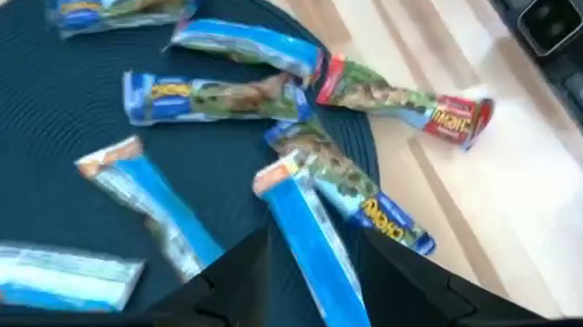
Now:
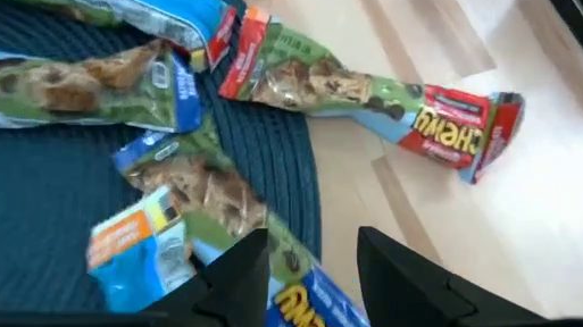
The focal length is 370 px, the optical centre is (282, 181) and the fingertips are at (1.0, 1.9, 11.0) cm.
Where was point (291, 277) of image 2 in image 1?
[369, 194]
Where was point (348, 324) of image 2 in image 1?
[400, 218]
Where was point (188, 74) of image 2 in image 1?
[301, 90]
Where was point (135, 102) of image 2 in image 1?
[276, 106]
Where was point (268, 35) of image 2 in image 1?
[346, 68]
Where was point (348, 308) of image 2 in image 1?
[400, 210]
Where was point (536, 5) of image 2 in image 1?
[509, 44]
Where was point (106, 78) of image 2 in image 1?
[263, 93]
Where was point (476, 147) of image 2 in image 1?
[468, 129]
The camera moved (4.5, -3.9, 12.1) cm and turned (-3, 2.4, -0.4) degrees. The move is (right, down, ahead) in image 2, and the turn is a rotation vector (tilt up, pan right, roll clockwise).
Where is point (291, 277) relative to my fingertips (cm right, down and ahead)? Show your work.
Match in image 1: (369, 194)
Lens distortion: small
Corrected for the turn = (369, 194) rotated by (3, -2.4, 0.4) degrees = (353, 175)
Disparity in y = 175 − 277 = -102 px
Pixels from centre = 175 − 181 = -6 px
Depth = (focal length × move down − pixels from centre × move ahead) ÷ disparity = (370 × (-3.9) − (-6) × 12.1) ÷ (-102) = (-1443 − (-72.6)) ÷ (-102) = -1370.4 ÷ (-102) = 13.4 cm
Right of the camera = (x − centre x) × depth ÷ focal length = (291 − 282) × 13.4 ÷ 370 = 0.3 cm
Down from the camera = (y − centre y) × depth ÷ focal length = (277 − 181) × 13.4 ÷ 370 = 3.5 cm
Offset = (right, down, depth) − fingertips = (0.3, 3.5, 13.4) − (1.0, 1.9, 11.0) = (-0.7, 1.6, 2.4) cm
Between the fingers? no
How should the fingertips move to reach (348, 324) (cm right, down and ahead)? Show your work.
Match in image 1: (400, 218)
Lens distortion: small
Corrected for the turn = (400, 218) rotated by (3, -2.4, 0.4) degrees = (383, 199)
Disparity in y = 199 − 324 = -125 px
Pixels from centre = 199 − 181 = 18 px
Depth = (focal length × move down − pixels from centre × move ahead) ÷ disparity = (370 × (-3.9) − 18 × 12.1) ÷ (-125) = (-1443 − 217.8) ÷ (-125) = -1660.8 ÷ (-125) = 13.3 cm
Right of the camera = (x − centre x) × depth ÷ focal length = (348 − 282) × 13.3 ÷ 370 = 2.4 cm
Down from the camera = (y − centre y) × depth ÷ focal length = (324 − 181) × 13.3 ÷ 370 = 5.1 cm
Offset = (right, down, depth) − fingertips = (2.4, 5.1, 13.3) − (1.0, 1.9, 11.0) = (1.4, 3.2, 2.3) cm
Between the fingers? no
